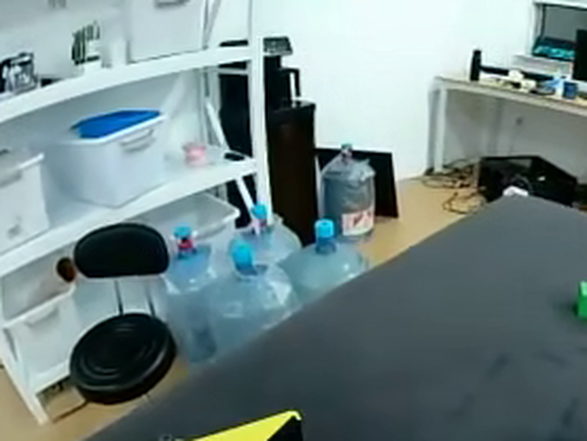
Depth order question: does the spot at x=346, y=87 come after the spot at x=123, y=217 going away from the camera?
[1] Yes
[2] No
[1] Yes
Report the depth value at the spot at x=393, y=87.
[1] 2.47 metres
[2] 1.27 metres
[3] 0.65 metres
[1] 2.47 metres
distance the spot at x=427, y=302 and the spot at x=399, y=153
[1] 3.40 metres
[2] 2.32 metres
[2] 2.32 metres
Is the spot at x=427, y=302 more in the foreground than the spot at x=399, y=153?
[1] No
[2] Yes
[2] Yes
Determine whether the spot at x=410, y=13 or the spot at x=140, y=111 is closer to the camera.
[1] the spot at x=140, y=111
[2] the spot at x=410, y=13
[1] the spot at x=140, y=111
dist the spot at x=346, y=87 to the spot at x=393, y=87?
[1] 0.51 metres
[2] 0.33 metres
[2] 0.33 metres
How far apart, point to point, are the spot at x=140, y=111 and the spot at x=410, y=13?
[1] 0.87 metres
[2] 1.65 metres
[2] 1.65 metres
